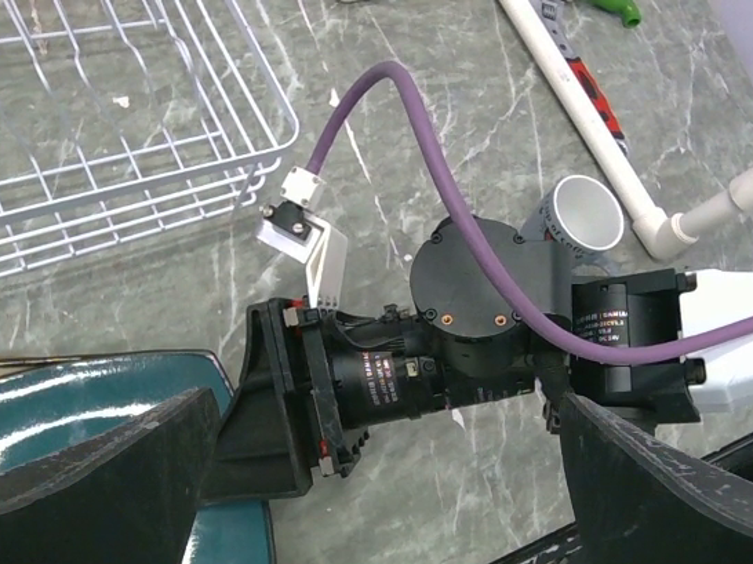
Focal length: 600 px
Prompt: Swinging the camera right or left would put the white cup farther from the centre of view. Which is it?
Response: left

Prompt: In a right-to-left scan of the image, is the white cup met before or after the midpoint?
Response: before

